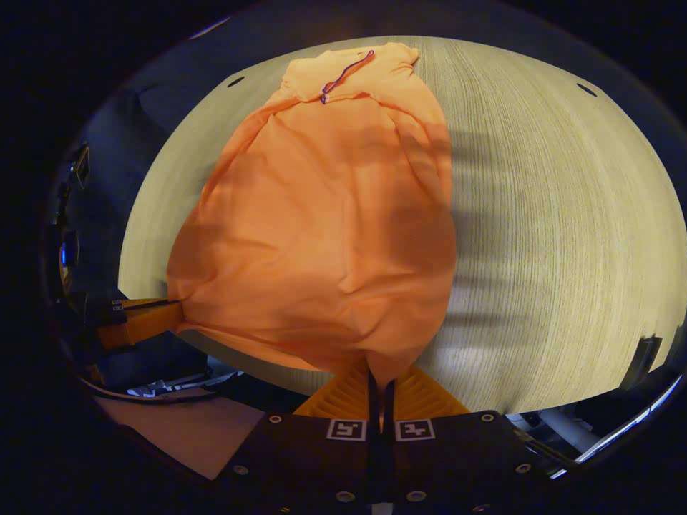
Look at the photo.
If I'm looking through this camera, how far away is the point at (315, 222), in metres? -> About 0.180 m from the camera.
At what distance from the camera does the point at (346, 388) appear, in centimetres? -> That's 10.3 cm.
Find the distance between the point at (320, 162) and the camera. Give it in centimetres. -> Estimated at 19.0 cm.
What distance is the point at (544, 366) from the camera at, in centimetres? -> The point at (544, 366) sits about 11.0 cm away.
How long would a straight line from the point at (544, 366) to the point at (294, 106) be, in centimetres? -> Estimated: 40.2 cm.
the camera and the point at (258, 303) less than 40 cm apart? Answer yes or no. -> yes
